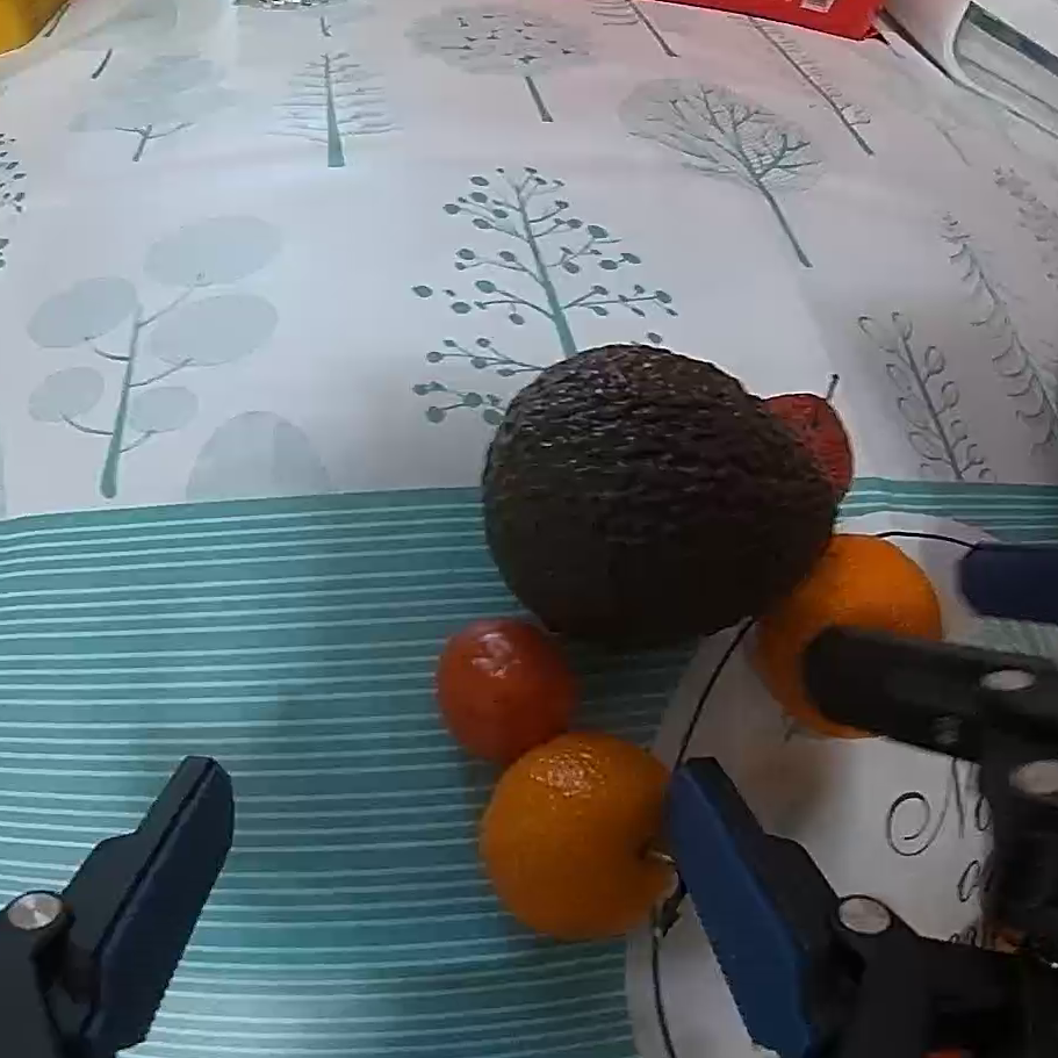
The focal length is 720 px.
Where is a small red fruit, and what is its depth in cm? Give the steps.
Position in the image: (504, 686)
Edge pixels: (443, 722), (560, 652)
Span in pixels = √((560 - 443)² + (722 - 652)²) = 136 px
Actual span ≈ 2.7 cm
Distance from the camera = focal length × actual span / span in pixels = 720 × 2.7 / 136 = 14.3 cm
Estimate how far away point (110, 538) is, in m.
0.166
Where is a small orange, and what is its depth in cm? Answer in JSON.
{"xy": [580, 837], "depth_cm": 11.3}
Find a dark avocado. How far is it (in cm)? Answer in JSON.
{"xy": [661, 494], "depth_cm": 11.4}
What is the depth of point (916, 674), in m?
0.097
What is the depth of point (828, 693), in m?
0.118
